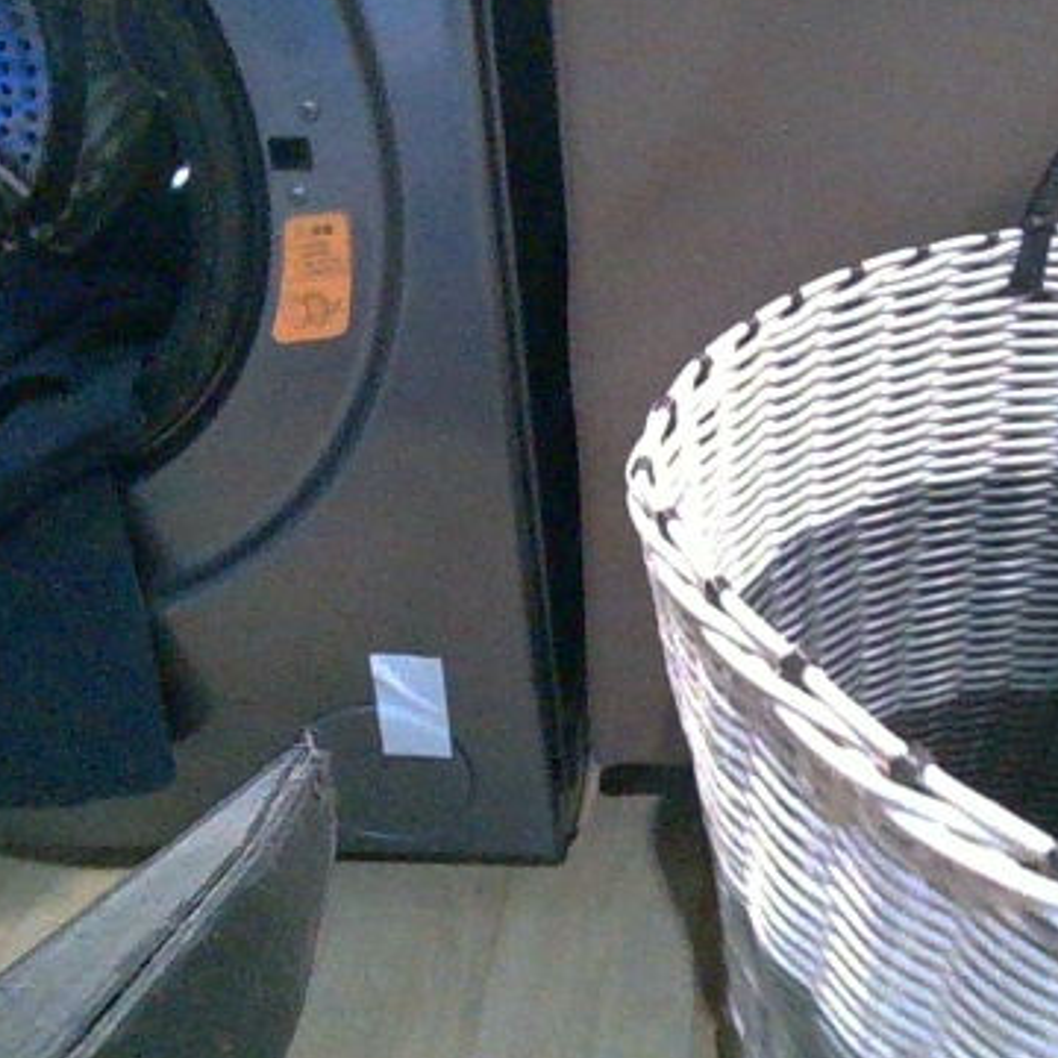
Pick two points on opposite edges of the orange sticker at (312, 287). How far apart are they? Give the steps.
True span ≈ 5.1 cm
Endpoints: (312, 216), (312, 339)
Span in pixels = 339 - 216 = 123 px
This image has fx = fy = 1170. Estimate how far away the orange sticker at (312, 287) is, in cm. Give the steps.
Depth = focal length × true span / span in pixels = 1170 × 5.1 / 123 = 48.5 cm
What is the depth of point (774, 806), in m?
0.266
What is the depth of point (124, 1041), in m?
0.069
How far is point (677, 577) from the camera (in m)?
0.280
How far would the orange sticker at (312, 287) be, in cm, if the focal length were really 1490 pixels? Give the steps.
Depth = focal length × true span / span in pixels = 1490 × 5.1 / 123 = 61.8 cm
